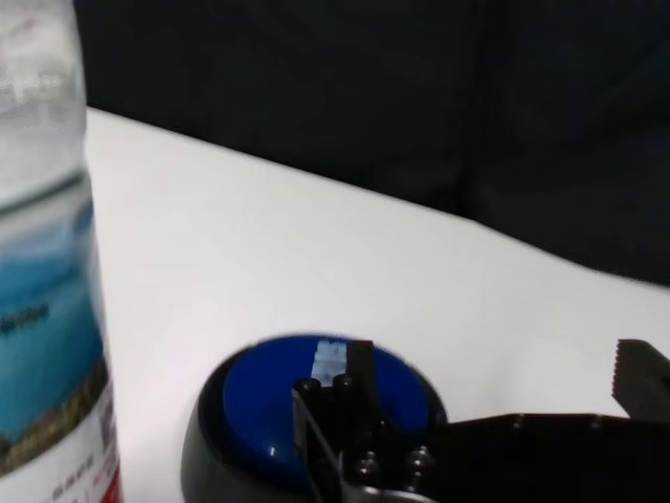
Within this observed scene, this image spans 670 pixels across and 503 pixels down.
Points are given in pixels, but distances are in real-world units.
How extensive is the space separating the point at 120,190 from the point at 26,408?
0.33 metres

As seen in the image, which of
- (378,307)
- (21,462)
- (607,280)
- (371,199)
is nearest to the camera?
(21,462)

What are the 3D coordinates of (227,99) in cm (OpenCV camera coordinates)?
(-8.6, -11.8, 46.7)

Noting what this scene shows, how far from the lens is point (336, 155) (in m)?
0.46

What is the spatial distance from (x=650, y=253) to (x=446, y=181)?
139 millimetres

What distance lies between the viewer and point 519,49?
363 mm

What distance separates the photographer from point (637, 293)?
0.36 meters

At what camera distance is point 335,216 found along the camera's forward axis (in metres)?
0.41

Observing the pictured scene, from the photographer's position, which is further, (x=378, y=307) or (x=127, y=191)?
(x=127, y=191)

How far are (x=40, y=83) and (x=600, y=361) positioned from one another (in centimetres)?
27.2

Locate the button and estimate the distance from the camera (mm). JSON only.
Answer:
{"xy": [272, 410], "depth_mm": 189}

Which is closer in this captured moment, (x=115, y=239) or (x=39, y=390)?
(x=39, y=390)

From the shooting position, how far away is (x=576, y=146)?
1.181 ft

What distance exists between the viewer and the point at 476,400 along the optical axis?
0.26 metres

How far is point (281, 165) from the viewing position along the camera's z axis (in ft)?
1.57

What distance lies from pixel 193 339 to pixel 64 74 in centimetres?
19.4

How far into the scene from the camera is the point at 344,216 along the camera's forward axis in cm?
41.0

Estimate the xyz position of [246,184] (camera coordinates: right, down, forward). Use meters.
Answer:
(-0.068, -0.052, 0.437)
